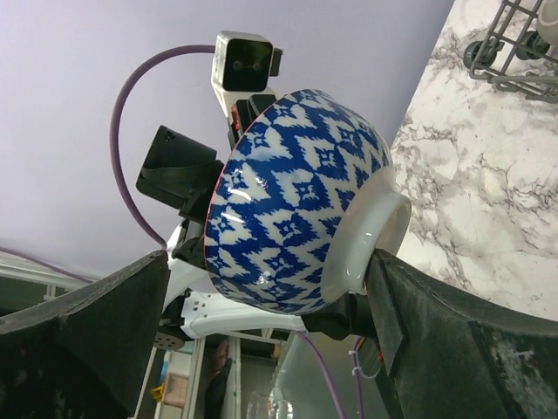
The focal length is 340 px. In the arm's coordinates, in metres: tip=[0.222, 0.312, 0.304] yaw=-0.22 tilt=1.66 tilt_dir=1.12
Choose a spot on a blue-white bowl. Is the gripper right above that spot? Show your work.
Blue-white bowl: pixel (291, 178)
Going straight down, the gripper lands at: (268, 256)
Gap right in the image ≈ 0.040 m
Gap up in the image ≈ 0.000 m
Image right, in the arm's axes = (cos(yaw), sin(yaw)) = (cos(-0.22), sin(-0.22)) = (0.976, -0.218)
Image up, in the arm's axes = (-sin(yaw), cos(yaw)) = (0.218, 0.976)
Move = gap right × image right + gap up × image up = 0.040 × (0.976, -0.218) + 0.000 × (0.218, 0.976) = (0.039, -0.009) m
New position = tip + move = (0.222, 0.312) + (0.039, -0.009) = (0.261, 0.303) m
Distance to move = √(0.039² + (-0.009)²) = 0.040 m
Lined up (within 0.02 m)? 0.040 ≥ 0.02, so no
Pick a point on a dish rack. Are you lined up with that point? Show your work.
Dish rack: pixel (520, 51)
Going straight down, the gripper lands at: (268, 256)
Gap right in the image ≈ 0.122 m
Gap up in the image ≈ 0.292 m
Image right, in the arm's axes = (cos(yaw), sin(yaw)) = (cos(-0.22), sin(-0.22)) = (0.976, -0.218)
Image up, in the arm's axes = (-sin(yaw), cos(yaw)) = (0.218, 0.976)
Move = gap right × image right + gap up × image up = 0.122 × (0.976, -0.218) + 0.292 × (0.218, 0.976) = (0.183, 0.258) m
New position = tip + move = (0.222, 0.312) + (0.183, 0.258) = (0.405, 0.570) m
Distance to move = √(0.183² + 0.258²) = 0.316 m
Lined up (within 0.02 m)? 0.316 ≥ 0.02, so no
